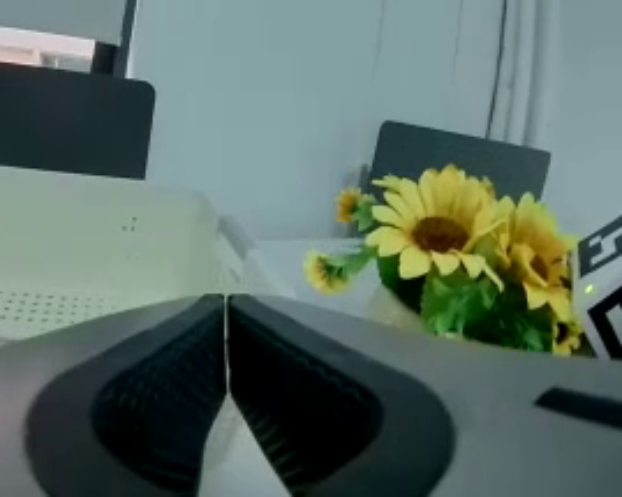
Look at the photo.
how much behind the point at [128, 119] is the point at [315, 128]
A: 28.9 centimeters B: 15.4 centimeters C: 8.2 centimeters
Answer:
A: 28.9 centimeters
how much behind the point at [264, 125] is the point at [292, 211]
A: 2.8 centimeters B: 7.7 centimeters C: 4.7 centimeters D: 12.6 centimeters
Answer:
D: 12.6 centimeters
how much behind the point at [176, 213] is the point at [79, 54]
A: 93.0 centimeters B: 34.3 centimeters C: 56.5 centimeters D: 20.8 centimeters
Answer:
D: 20.8 centimeters
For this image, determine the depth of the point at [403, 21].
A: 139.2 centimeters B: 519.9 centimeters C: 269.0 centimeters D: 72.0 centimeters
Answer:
D: 72.0 centimeters
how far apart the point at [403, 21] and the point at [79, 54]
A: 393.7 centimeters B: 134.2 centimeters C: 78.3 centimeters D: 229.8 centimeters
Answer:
C: 78.3 centimeters
